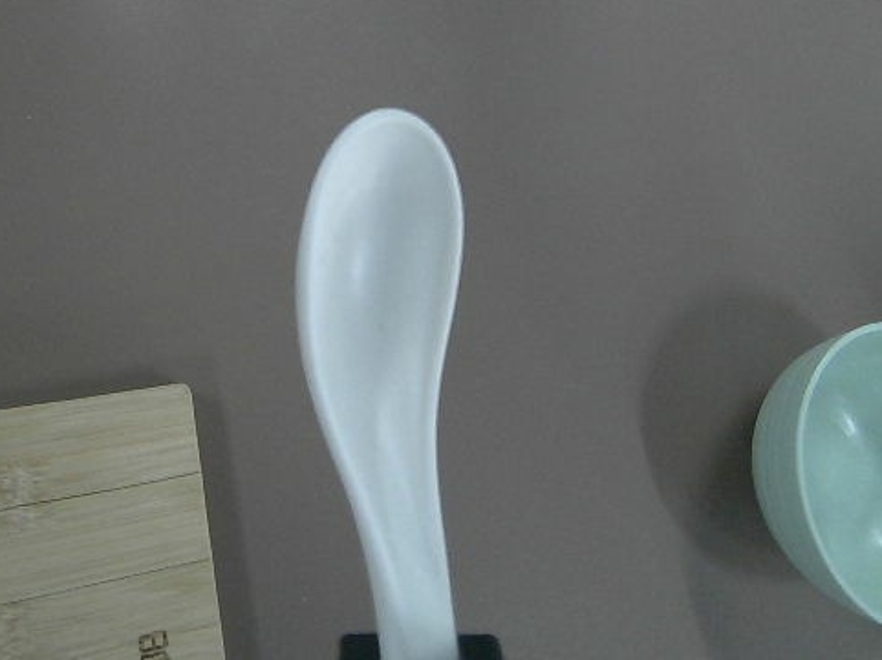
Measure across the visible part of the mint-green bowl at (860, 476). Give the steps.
Physical size ≈ 11.6 cm
Edges: (847, 333), (847, 606)
Size in pixels = 606 - 333 = 273 px
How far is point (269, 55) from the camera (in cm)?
38.4
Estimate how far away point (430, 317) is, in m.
0.160
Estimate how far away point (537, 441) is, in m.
0.382
